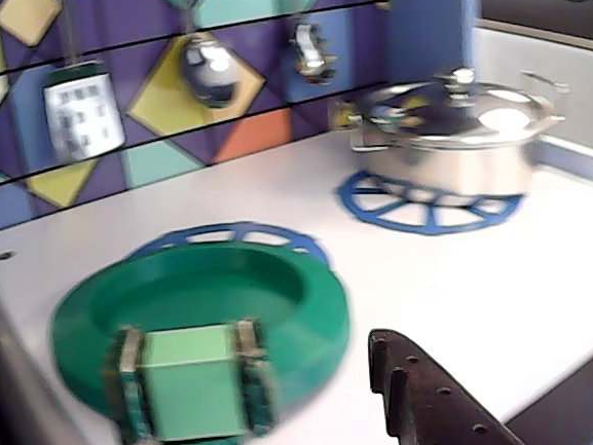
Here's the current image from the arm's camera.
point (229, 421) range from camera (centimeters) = 15.7
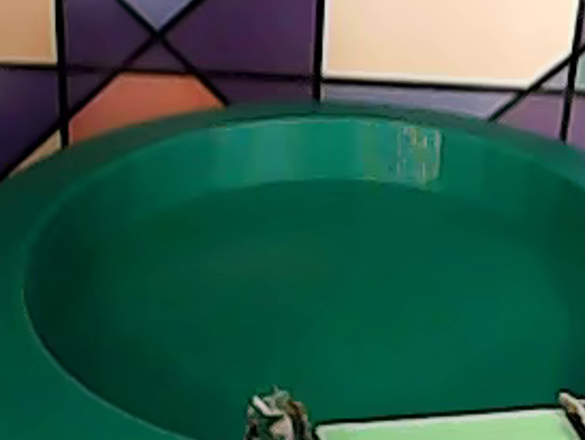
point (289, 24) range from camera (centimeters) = 31.3
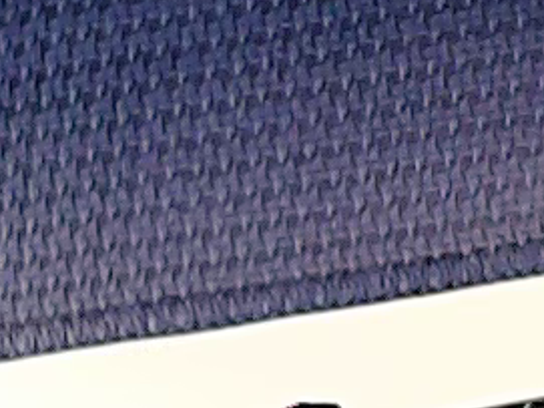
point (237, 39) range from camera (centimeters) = 30.0
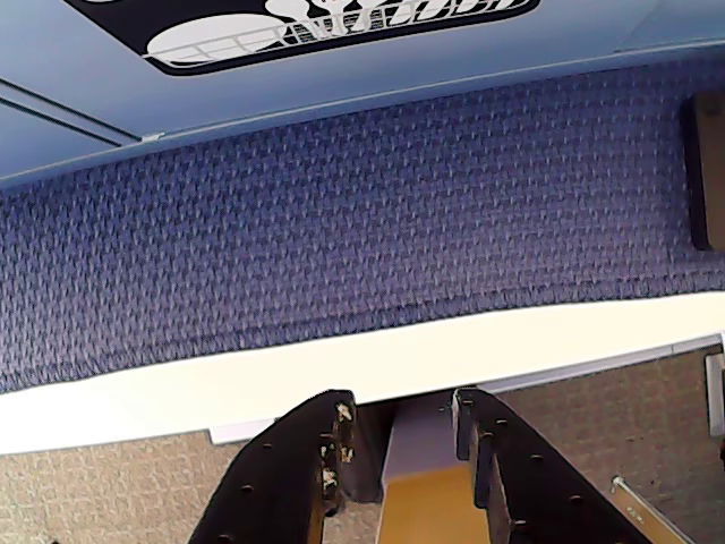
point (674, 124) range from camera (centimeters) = 29.4
